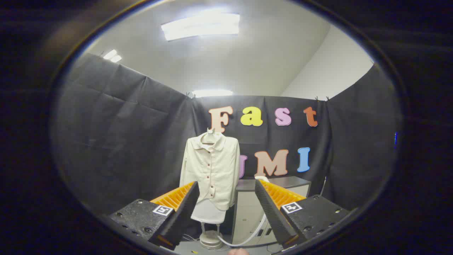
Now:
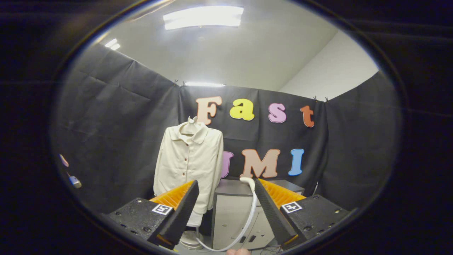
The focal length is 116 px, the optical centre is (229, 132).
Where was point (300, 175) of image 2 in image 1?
[308, 171]
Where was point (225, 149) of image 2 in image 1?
[241, 153]
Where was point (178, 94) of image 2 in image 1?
[191, 106]
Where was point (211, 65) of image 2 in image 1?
[216, 74]
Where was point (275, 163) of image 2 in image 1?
[284, 161]
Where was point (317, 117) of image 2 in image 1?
[320, 116]
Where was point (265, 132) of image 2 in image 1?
[274, 135]
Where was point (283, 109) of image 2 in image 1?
[288, 113]
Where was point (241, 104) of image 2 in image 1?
[250, 111]
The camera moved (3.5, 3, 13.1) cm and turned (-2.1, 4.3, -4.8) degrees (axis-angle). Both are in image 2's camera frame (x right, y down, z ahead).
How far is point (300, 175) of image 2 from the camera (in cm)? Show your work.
Same point in image 1: (308, 171)
Lens distortion: too large to triangulate
Depth by eye ≈ 91.1 cm
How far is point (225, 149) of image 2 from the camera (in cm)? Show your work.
Same point in image 1: (241, 153)
Lens distortion: small
With the camera's turn undone = (241, 153) rotated by (2.1, -4.3, 4.8) degrees = (231, 149)
Shift in x = 231 - 225 = 6 px, too small to triangulate
Depth by eye ≈ 98.9 cm
